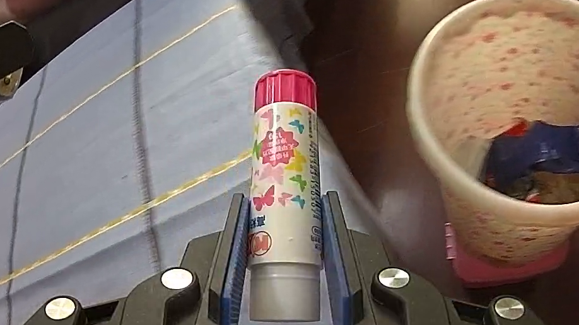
To lose sight of the speckled bin @ (535, 140) as quickly as possible by panning, which way should the camera go, left or right? Return JSON. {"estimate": "left"}
Suppose a robot must pull the speckled bin @ (535, 140), not push it, so it ends up further off-centre in the image. Which side of the speckled bin @ (535, 140) should the gripper hold, left or right? Return JSON. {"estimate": "right"}
